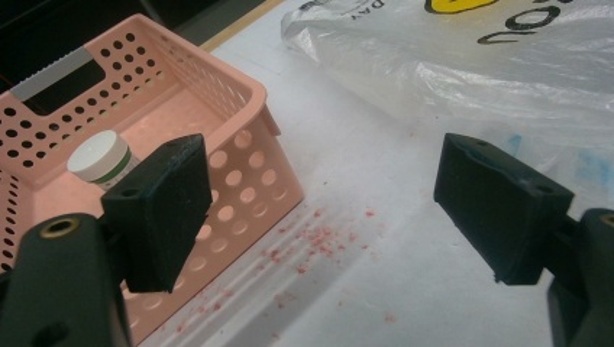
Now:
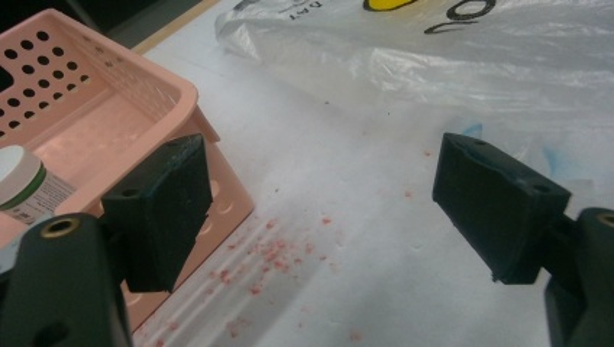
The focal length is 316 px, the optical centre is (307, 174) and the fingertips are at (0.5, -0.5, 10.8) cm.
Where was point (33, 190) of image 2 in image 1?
[121, 168]
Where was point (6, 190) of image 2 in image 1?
[102, 167]
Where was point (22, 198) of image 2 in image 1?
[113, 175]
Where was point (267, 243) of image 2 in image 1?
[314, 230]
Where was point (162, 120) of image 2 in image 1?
[236, 115]
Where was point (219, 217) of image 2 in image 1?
[273, 203]
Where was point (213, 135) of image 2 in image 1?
[275, 129]
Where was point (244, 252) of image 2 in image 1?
[292, 236]
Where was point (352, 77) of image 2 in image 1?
[398, 89]
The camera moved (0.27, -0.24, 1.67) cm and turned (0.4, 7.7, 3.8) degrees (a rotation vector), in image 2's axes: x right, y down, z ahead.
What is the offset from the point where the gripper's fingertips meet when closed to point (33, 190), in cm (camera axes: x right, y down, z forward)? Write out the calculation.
Match in image 1: (121, 168)
Lens distortion: small
Corrected for the turn = (121, 168) rotated by (-0.4, -7.7, -3.8) degrees = (59, 185)
Disparity in x = 59 - 33 = 26 px
Pixels from centre = 59 - 307 = -248 px
Depth = (focal length * move right - pixels from centre * move ahead) / disparity = (316 * 0.27 - (-248) * 1.67) / 26 = (85.32 - (-414.16)) / 26 = 499.48 / 26 = 19.2 cm
Right of the camera ≈ -16.9 cm
Down from the camera ≈ 1.0 cm
Offset = (right, down, depth) - fingertips = (-16.9, 1.0, 19.2) - (0.5, -0.5, 10.8) = (-17.4, 1.5, 8.4) cm
Between the fingers? no
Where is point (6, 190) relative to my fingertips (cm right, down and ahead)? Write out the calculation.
Match in image 1: (102, 167)
Lens distortion: small
Corrected for the turn = (102, 167) rotated by (-0.4, -7.7, -3.8) degrees = (36, 185)
Disparity in x = 36 - 6 = 30 px
Pixels from centre = 36 - 307 = -271 px
Depth = (focal length * move right - pixels from centre * move ahead) / disparity = (316 * 0.27 - (-271) * 1.67) / 30 = (85.32 - (-452.57)) / 30 = 537.89 / 30 = 17.9 cm
Right of the camera = (x - centre x) * depth / focal length = (6 - 307) * 17.9 / 316 = -17.1 cm
Down from the camera = (y - centre y) * depth / focal length = (190 - 174) * 17.9 / 316 = 0.9 cm
Offset = (right, down, depth) - fingertips = (-17.1, 0.9, 17.9) - (0.5, -0.5, 10.8) = (-17.6, 1.4, 7.1) cm
Between the fingers? no
